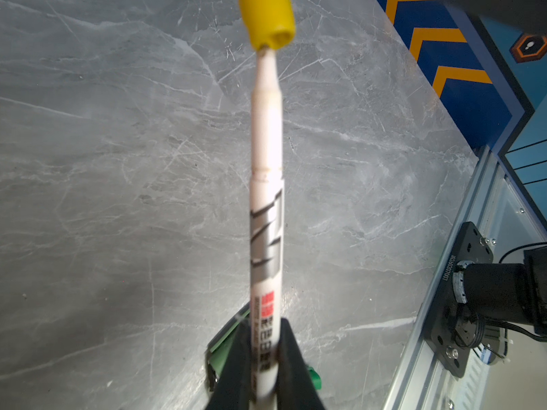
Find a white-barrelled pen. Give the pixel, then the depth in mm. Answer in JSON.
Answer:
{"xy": [266, 213], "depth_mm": 65}

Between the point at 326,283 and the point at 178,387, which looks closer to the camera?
the point at 178,387

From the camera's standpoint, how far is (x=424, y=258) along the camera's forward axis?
0.997ft

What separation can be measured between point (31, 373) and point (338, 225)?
247 mm

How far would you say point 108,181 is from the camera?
159 mm

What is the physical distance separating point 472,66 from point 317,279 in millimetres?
471

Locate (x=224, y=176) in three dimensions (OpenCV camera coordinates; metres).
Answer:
(-0.044, -0.024, 0.200)

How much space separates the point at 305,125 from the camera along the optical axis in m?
0.257

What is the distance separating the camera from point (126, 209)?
0.160m

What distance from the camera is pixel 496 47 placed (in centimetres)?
38.5

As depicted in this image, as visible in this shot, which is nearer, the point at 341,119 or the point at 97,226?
the point at 97,226

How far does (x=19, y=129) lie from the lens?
141 millimetres

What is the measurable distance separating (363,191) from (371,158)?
0.049 metres

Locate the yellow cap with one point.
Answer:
(269, 23)

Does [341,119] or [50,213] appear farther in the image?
[341,119]

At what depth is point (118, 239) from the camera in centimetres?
15.4

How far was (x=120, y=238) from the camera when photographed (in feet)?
0.510

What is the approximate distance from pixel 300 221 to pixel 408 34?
17.96 inches

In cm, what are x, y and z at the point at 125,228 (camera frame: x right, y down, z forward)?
(-10.4, 1.5, 15.8)
